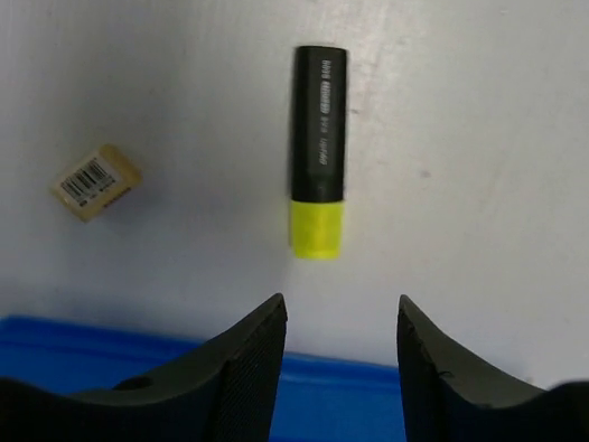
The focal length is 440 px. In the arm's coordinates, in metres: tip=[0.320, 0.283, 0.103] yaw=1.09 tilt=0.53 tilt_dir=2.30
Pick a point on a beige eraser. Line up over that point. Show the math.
Beige eraser: pixel (105, 176)
Where the gripper would land: (313, 227)
Gap right in the picture ≈ -0.094 m
Gap up in the picture ≈ 0.029 m
Picture right, in the arm's axes = (cos(yaw), sin(yaw)) = (cos(1.09), sin(1.09)) = (0.462, 0.887)
Picture up, in the arm's axes = (-sin(yaw), cos(yaw)) = (-0.887, 0.462)
Move = gap right × picture right + gap up × picture up = -0.094 × (0.462, 0.887) + 0.029 × (-0.887, 0.462) = (-0.069, -0.070) m
New position = tip + move = (0.320, 0.283) + (-0.069, -0.070) = (0.251, 0.213) m
Distance to move = √((-0.069)² + (-0.070)²) = 0.098 m
Lined up before moving (within 0.02 m)? 0.098 ≥ 0.02, so no
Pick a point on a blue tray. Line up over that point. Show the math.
Blue tray: pixel (337, 428)
Where the gripper would land: (313, 227)
Gap right in the picture ≈ 0.005 m
Gap up in the picture ≈ -0.096 m
Picture right, in the arm's axes = (cos(yaw), sin(yaw)) = (cos(1.09), sin(1.09)) = (0.462, 0.887)
Picture up, in the arm's axes = (-sin(yaw), cos(yaw)) = (-0.887, 0.462)
Move = gap right × picture right + gap up × picture up = 0.005 × (0.462, 0.887) + (-0.096) × (-0.887, 0.462) = (0.087, -0.040) m
New position = tip + move = (0.320, 0.283) + (0.087, -0.040) = (0.407, 0.243) m
Distance to move = √(0.087² + (-0.040)²) = 0.096 m
Lined up before moving (within 0.02 m)? 0.096 ≥ 0.02, so no
